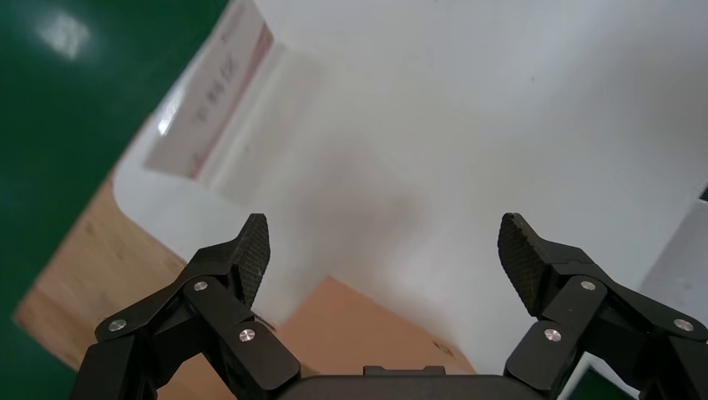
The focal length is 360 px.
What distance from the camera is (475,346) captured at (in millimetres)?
352

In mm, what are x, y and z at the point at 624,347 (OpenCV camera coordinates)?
(73, 39, 97)

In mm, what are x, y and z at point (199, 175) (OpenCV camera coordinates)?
(-165, -31, 383)

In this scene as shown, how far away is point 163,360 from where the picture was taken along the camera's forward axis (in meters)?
0.099

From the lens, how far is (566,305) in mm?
95

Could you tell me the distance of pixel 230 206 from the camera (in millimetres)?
380

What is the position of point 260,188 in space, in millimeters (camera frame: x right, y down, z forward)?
(-98, -16, 378)

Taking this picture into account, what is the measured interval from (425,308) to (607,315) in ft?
0.873

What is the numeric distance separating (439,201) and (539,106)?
13.8cm

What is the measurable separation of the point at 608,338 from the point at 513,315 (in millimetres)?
272

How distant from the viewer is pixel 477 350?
35.2 cm

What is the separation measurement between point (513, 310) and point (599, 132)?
0.195m

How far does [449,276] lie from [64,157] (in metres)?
0.511

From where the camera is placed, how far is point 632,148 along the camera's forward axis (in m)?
0.351

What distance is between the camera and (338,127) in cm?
37.6

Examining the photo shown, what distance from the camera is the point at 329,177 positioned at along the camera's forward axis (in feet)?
1.225

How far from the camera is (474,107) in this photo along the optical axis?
366mm

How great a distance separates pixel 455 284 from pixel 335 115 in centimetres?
20.9
